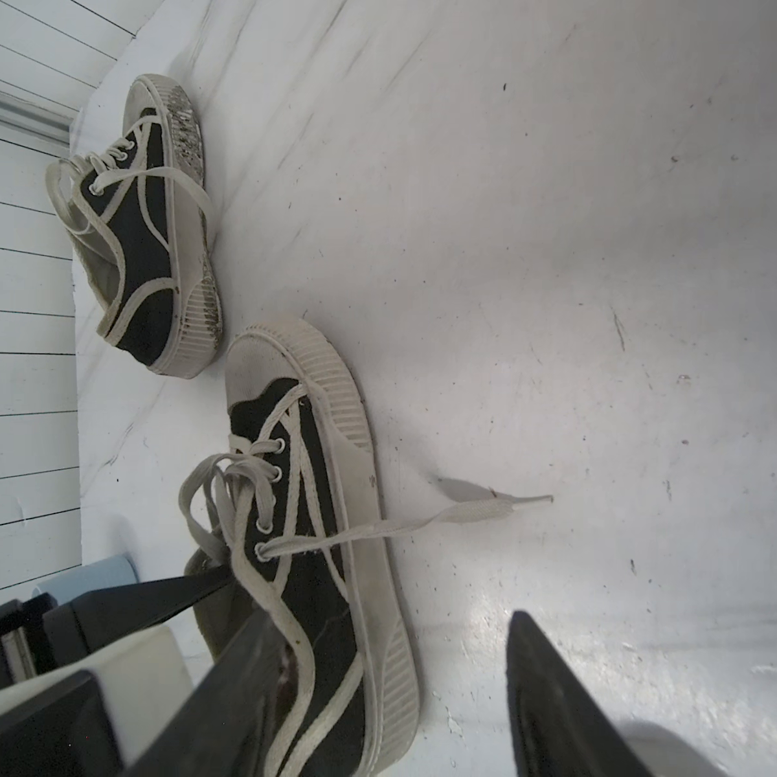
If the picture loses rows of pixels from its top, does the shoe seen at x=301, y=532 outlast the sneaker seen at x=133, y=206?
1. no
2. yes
2. yes
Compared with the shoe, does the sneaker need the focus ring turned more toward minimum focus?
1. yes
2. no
2. no
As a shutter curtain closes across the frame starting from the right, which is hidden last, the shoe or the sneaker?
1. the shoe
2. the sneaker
2. the sneaker
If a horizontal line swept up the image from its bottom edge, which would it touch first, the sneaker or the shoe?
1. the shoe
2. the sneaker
1. the shoe
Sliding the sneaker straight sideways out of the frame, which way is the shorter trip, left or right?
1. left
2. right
1. left
